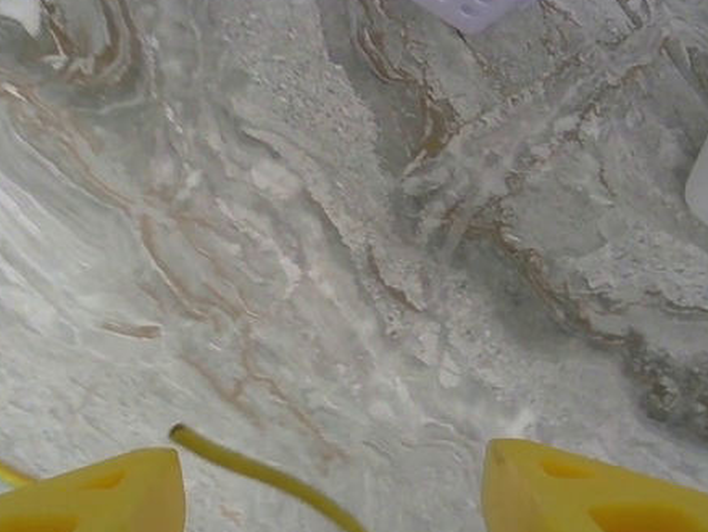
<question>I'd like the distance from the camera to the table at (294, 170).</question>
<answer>about 29.3 centimeters</answer>
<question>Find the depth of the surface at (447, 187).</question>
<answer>about 31.5 centimeters</answer>
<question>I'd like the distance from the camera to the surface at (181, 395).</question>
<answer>about 27.2 centimeters</answer>
